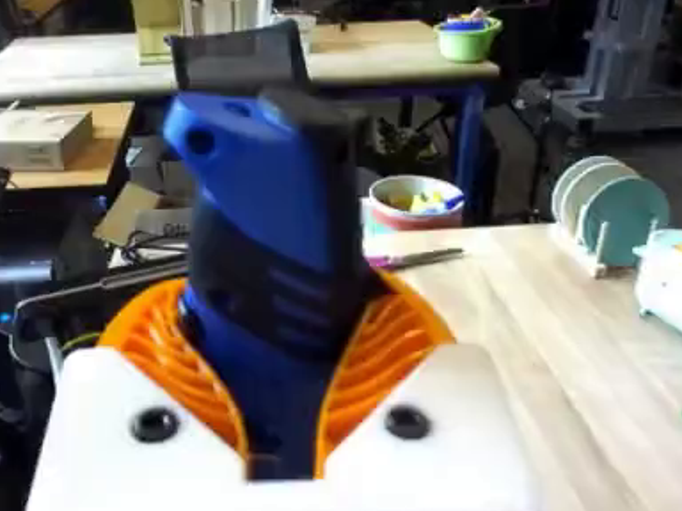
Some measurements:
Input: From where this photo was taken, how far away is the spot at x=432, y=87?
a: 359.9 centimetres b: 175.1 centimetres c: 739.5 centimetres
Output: b
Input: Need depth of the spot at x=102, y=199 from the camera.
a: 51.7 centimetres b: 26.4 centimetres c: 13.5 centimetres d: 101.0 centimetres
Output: d
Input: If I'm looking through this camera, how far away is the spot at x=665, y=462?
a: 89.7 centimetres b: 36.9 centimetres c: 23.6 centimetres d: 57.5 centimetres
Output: d
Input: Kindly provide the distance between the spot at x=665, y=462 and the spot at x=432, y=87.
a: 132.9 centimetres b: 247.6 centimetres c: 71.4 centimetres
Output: a
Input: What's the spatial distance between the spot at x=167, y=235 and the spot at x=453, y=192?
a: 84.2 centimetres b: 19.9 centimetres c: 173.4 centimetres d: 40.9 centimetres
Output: d
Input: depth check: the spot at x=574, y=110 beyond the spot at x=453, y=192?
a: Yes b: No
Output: a
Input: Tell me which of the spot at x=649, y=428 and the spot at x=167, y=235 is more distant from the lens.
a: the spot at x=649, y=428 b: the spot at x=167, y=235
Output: b
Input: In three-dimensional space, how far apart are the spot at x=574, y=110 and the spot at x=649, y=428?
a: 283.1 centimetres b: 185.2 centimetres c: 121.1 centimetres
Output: a
